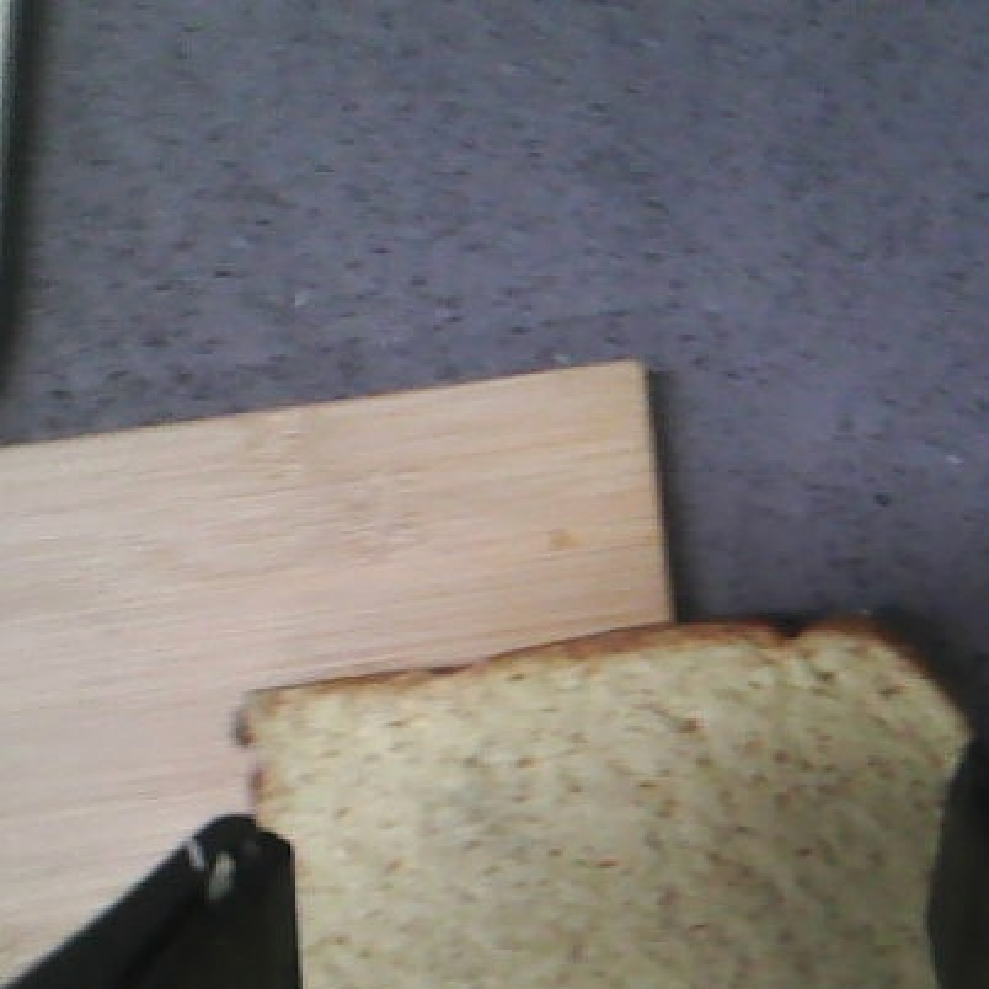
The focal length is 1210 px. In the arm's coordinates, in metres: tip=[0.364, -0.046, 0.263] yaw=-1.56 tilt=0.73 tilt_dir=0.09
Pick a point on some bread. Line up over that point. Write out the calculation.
Bread: at (603, 899)
Spot straight below the gripper: (662, 960)
Gap right in the image ~ -0.011 m
Gap up in the image ~ 0.011 m
Image right, in the arm's axes = (cos(yaw), sin(yaw)) = (cos(-1.56), sin(-1.56)) = (0.011, -1.000)
Image up, in the arm's axes = (-sin(yaw), cos(yaw)) = (1.000, 0.011)
Move = gap right * image right + gap up * image up = -0.011 * (0.011, -1.000) + 0.011 * (1.000, 0.011) = (0.011, 0.011) m
Goal = tip + move = (0.364, -0.046) + (0.011, 0.011) = (0.375, -0.035) m
Length of the move = sqrt(0.011**2 + 0.011**2) = 0.016 m
Already lined up (within 0.02 m)? 0.016 < 0.02, so yes
